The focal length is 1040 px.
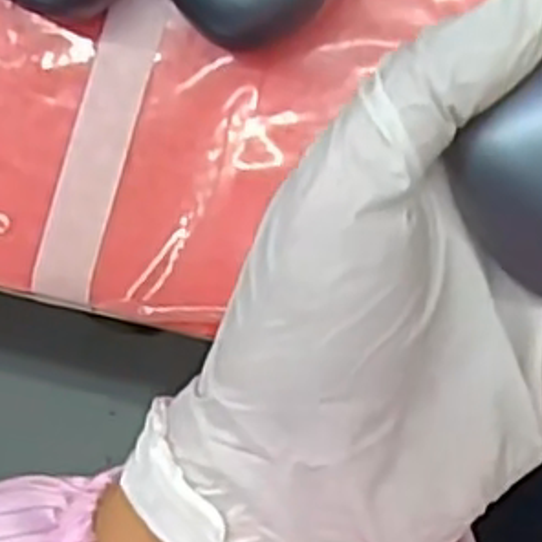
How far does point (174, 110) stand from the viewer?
330 millimetres

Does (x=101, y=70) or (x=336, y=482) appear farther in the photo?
(x=101, y=70)

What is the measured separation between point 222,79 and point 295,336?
15.4 centimetres

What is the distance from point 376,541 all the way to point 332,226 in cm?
6.4

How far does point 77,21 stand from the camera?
328 millimetres

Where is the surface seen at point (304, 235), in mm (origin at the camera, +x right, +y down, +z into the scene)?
(6, -7, 191)

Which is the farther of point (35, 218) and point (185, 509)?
point (35, 218)

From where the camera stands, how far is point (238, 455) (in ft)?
0.659

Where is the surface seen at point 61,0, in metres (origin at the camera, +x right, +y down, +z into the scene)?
(-0.061, -0.080, 0.318)

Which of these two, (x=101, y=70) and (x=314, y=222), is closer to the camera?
(x=314, y=222)

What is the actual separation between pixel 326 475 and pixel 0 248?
0.597ft

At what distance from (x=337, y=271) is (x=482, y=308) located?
0.036m

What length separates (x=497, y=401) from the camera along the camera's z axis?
20.6 cm

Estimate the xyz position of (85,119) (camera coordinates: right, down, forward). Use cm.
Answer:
(-5.8, -4.8, 33.7)

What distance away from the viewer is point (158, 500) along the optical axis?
8.21 inches

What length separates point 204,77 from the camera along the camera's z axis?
0.324m

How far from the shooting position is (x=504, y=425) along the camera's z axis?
0.685ft

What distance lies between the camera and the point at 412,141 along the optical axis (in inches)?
7.55

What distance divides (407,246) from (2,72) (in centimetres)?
19.7

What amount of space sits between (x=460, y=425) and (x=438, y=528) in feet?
0.068

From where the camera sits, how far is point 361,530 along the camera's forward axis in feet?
0.666
